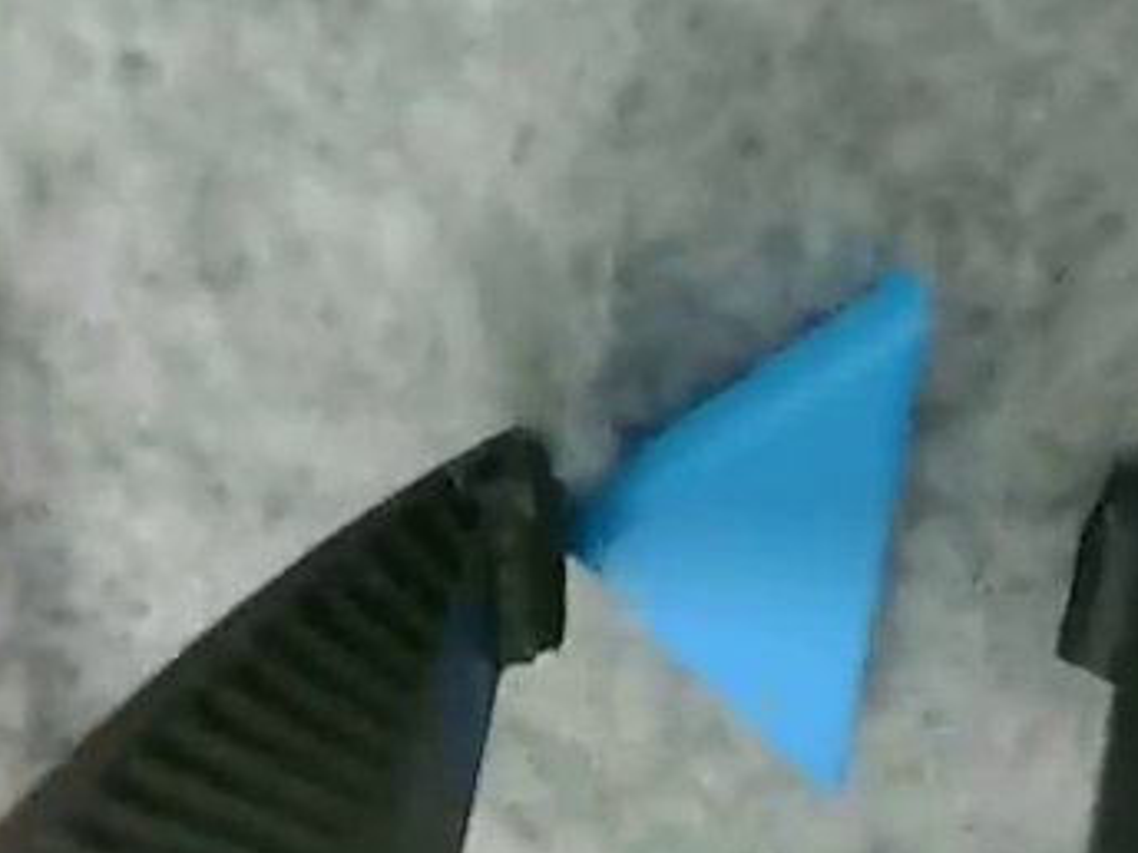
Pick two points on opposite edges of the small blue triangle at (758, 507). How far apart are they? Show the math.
Real size ≈ 2.2 cm
Endpoints: (609, 477), (891, 534)
Size in the image = √((891 - 609)² + (534 - 477)²) = 288 px
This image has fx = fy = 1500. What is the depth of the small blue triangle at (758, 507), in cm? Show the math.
Distance from the camera = focal length · real size / size in the image = 1500 · 2.2 / 288 = 11.5 cm
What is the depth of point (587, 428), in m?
0.117
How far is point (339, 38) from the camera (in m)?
0.104
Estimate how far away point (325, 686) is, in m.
0.095
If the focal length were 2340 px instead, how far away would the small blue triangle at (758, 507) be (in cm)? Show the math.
Distance from the camera = focal length · real size / size in the image = 2340 · 2.2 / 288 = 17.9 cm
